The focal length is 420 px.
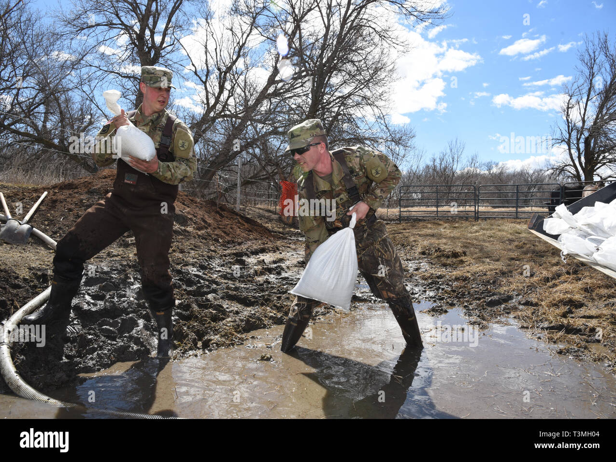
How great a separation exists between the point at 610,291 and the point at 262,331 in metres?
3.79

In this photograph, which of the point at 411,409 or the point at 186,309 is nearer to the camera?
the point at 411,409

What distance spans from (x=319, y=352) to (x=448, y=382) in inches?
41.4

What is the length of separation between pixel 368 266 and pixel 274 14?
1373 cm

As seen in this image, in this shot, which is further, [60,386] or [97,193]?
[97,193]

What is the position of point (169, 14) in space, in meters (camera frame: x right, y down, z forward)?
(-5.63, -8.81, 17.07)

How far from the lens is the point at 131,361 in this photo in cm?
314

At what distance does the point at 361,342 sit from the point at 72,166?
61.0 feet

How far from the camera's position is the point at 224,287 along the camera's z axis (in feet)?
16.2

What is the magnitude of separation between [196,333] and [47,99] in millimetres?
18406

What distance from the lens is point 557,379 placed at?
9.76 feet

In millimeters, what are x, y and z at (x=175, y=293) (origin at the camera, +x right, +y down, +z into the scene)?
(-1399, 659, 4424)

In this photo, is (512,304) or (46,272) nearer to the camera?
(46,272)

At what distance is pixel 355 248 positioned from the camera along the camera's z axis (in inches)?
128

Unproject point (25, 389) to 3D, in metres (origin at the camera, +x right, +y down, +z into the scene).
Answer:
(-1.62, 0.91, 2.41)

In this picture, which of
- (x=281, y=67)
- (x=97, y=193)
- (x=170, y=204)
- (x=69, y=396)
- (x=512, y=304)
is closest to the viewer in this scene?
(x=69, y=396)

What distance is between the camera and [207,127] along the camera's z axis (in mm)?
16000

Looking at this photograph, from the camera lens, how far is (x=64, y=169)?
17.7 meters

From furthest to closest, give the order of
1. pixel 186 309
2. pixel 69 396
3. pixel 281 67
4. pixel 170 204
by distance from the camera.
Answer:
pixel 281 67 → pixel 186 309 → pixel 170 204 → pixel 69 396

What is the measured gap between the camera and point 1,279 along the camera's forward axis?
12.1 ft

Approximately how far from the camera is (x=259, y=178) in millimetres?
16571

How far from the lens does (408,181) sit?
40.0 metres

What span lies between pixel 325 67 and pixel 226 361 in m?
12.6
